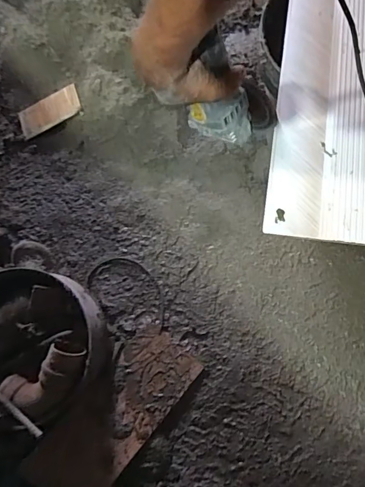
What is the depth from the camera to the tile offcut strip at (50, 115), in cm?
98.2
